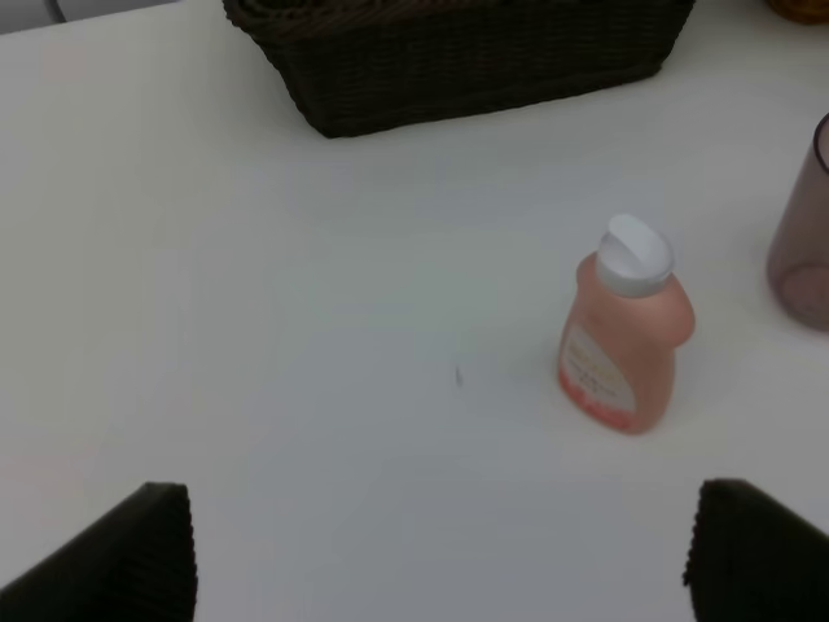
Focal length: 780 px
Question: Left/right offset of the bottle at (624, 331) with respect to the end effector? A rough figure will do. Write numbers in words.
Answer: Right three inches

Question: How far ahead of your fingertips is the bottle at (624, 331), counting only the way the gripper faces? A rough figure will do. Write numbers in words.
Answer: Seven inches

